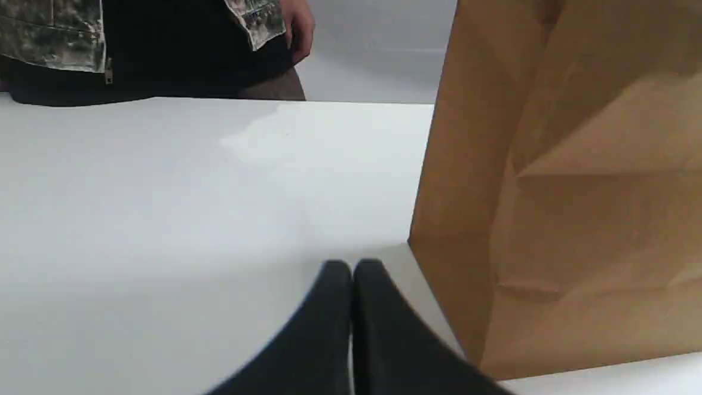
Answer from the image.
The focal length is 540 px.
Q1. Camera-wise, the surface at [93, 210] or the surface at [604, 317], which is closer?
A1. The surface at [604, 317].

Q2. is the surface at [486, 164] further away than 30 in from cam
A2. Nope.

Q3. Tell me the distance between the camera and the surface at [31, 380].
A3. 12.1 in.

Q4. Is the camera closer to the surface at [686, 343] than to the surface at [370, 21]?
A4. Yep.

